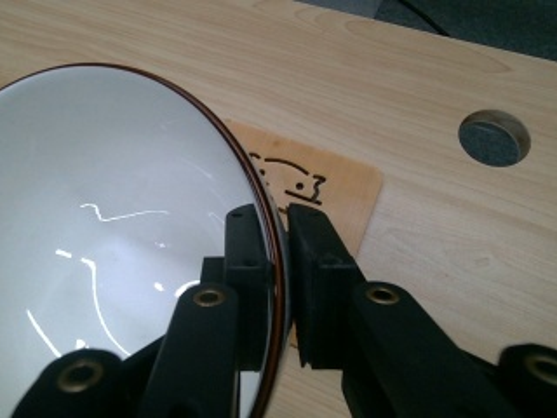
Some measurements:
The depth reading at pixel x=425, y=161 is 11.7 inches.
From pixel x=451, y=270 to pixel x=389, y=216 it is 2.1 inches.
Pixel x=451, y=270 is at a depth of 10.5 inches.
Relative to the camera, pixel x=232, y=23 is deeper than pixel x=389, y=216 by 2.9 inches.
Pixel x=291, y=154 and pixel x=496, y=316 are 6.9 inches apart.
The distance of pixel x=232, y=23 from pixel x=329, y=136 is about 6.0 inches.
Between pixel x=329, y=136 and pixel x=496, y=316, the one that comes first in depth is pixel x=496, y=316.
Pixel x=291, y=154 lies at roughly 11.7 inches from the camera.
